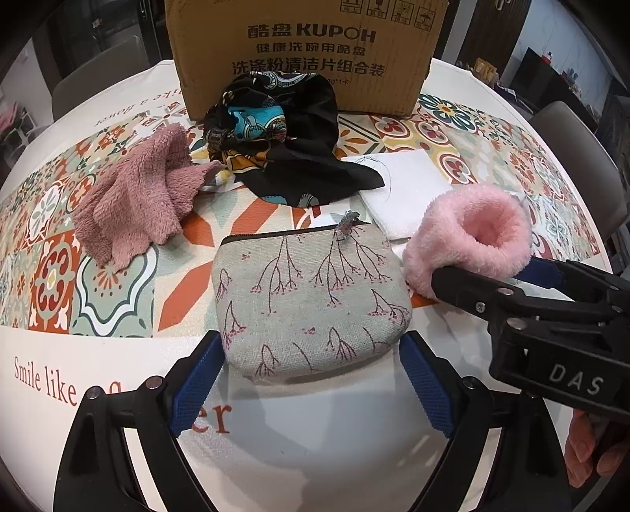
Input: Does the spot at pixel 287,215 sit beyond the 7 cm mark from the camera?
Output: yes
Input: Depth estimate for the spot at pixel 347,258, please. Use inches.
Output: approx. 4.9 in
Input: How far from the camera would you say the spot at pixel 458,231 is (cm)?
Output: approx. 9.8 cm
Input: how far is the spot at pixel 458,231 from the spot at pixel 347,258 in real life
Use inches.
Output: approx. 2.3 in
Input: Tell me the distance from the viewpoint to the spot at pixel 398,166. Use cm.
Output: approx. 17.3 cm
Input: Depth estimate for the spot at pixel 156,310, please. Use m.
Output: approx. 0.123 m
